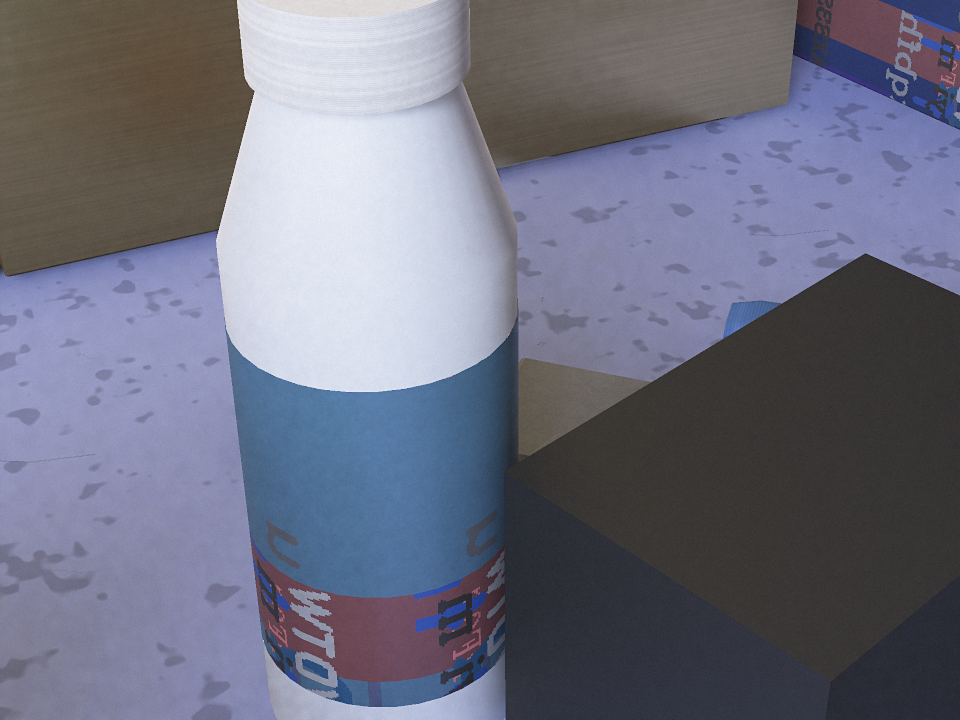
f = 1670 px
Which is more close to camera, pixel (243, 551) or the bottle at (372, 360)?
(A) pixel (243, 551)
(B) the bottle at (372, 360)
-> B
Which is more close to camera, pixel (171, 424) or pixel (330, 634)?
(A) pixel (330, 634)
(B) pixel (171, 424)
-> A
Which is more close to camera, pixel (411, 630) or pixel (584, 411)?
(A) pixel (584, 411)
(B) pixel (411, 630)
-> B
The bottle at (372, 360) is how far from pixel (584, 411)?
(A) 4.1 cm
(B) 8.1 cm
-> B
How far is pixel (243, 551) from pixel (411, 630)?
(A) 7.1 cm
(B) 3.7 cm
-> A
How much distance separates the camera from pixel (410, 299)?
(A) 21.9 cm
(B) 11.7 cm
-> A
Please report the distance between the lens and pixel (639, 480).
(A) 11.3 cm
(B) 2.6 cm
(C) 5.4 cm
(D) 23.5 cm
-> D
